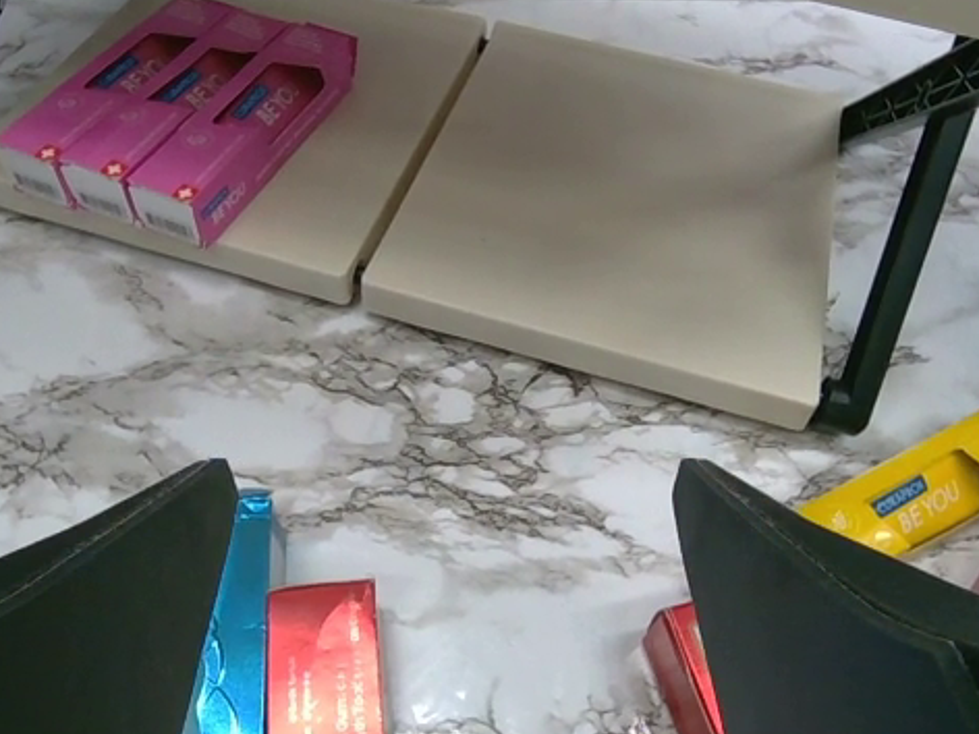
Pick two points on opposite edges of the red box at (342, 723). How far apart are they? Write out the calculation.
Real size ≈ 3.9 cm
Edge pixels: (268, 730), (384, 720)
Apparent size = √((384 − 268)² + (730 − 720)²) = 116 px
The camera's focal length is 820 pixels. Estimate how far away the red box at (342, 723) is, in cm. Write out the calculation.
Depth = focal length × real size / apparent size = 820 × 3.9 / 116 = 27.6 cm
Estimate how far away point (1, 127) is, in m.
0.454
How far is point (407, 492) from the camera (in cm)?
37.8
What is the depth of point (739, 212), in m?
0.448
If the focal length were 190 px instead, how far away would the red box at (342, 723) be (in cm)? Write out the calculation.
Depth = focal length × real size / apparent size = 190 × 3.9 / 116 = 6.4 cm
